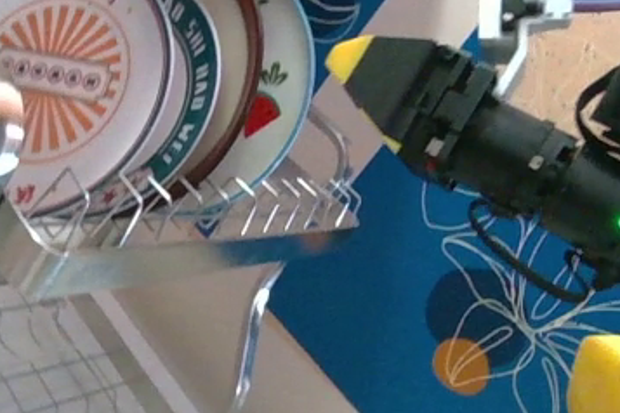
Suppose someone pokes the sunburst plate located at 40,77 so it slides left in the picture; does it go toward the centre or away from the centre of the frame?
=> Away from the centre.
If I pad the canvas so the sunburst plate located at 40,77 ends up centred, which side needs no padding, left or right?
=> Right.
